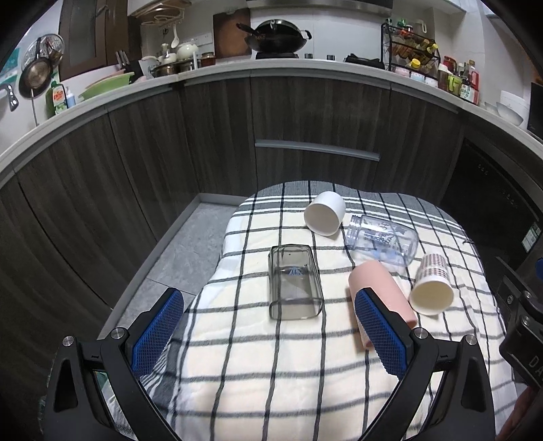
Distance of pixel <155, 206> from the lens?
87 cm.

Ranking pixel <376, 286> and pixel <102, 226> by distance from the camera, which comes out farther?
Pixel <102, 226>.

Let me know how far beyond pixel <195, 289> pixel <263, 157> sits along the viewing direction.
13 cm.

